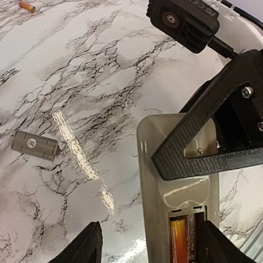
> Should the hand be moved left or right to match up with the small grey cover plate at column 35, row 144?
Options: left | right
left
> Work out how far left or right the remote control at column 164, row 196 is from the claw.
0.3in to the right
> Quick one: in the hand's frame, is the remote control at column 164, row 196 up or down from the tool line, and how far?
0.6in up
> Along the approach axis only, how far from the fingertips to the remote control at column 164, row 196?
0.5in
